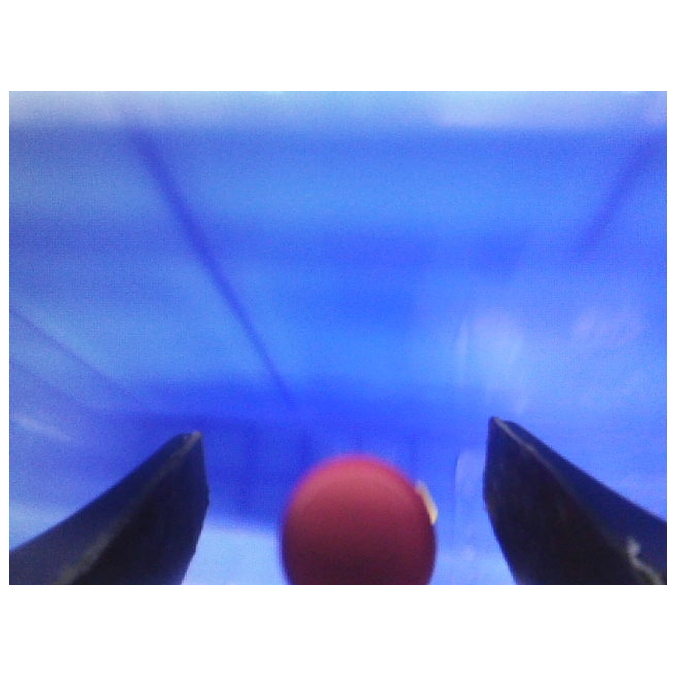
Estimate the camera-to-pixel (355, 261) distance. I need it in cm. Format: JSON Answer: {"estimate_cm": 13.3}
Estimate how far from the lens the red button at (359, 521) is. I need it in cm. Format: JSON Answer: {"estimate_cm": 12.6}
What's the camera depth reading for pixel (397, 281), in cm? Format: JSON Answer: {"estimate_cm": 13.7}
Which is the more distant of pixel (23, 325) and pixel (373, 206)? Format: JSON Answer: {"estimate": "pixel (23, 325)"}
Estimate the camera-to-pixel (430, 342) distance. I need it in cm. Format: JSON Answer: {"estimate_cm": 15.5}
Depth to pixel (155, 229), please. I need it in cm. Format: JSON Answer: {"estimate_cm": 13.1}
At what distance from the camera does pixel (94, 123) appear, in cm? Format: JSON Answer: {"estimate_cm": 10.9}
